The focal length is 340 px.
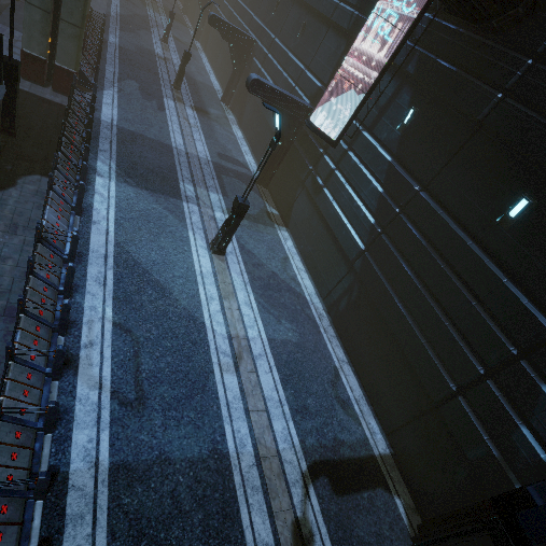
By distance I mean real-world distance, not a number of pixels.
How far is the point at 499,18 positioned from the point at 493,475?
12059mm

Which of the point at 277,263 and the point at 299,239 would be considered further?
the point at 299,239

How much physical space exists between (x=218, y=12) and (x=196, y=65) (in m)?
7.61

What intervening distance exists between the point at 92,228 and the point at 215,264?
4420mm

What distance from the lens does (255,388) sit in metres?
10.0

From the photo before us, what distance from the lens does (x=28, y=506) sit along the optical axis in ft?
18.1

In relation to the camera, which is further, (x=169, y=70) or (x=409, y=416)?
(x=169, y=70)

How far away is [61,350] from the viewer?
21.9 ft

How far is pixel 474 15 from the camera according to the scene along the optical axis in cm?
1045

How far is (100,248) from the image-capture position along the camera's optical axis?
10.9 meters

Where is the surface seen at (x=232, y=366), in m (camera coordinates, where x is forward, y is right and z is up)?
(10.22, -1.25, -2.87)

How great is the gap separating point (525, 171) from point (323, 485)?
995cm

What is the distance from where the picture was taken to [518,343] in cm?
875

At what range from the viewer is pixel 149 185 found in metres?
14.8

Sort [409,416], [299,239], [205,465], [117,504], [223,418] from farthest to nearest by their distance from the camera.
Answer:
[299,239] > [409,416] > [223,418] > [205,465] > [117,504]

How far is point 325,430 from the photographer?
1028 cm

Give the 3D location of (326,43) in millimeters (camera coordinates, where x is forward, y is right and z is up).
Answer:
(18916, 2744, 11819)

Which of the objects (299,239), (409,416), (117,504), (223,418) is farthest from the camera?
(299,239)

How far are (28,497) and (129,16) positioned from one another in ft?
131

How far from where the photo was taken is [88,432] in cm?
697

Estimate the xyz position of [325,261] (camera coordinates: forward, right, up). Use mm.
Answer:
(15673, 2340, 471)

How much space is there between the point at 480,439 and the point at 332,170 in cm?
1187

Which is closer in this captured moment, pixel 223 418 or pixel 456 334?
pixel 223 418
